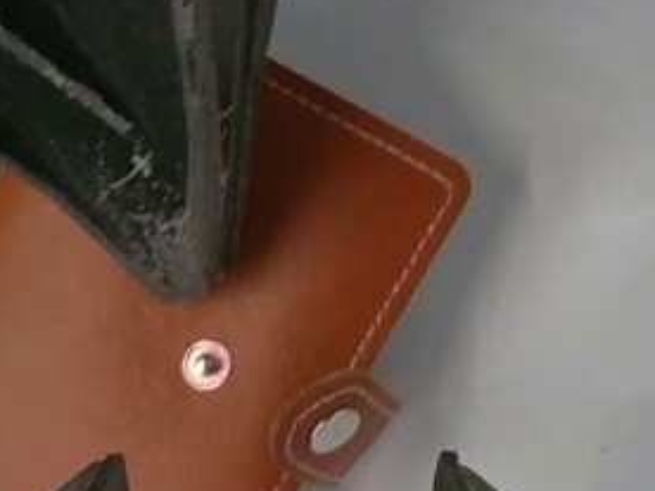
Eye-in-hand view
* **the spot at pixel (492, 32) depth (from camera):** 0.194 m
* **distance from camera to the spot at pixel (542, 449):** 0.197 m
* **estimated depth of the spot at pixel (32, 399):** 0.184 m
* **depth order the spot at pixel (174, 67) vs the spot at pixel (440, 93) - farther:** the spot at pixel (440, 93)
* **straight-line distance the spot at pixel (542, 449) to the spot at pixel (440, 93):** 0.071 m
